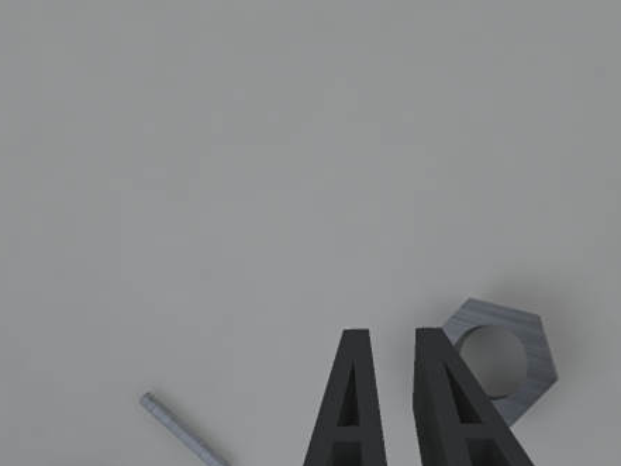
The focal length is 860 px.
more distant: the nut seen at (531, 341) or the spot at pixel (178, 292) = The spot at pixel (178, 292).
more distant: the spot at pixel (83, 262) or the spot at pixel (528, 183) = The spot at pixel (83, 262).
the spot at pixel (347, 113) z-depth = 27.4 cm.
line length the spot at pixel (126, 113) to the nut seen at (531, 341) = 15.8 cm.
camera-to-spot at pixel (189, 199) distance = 28.8 cm.
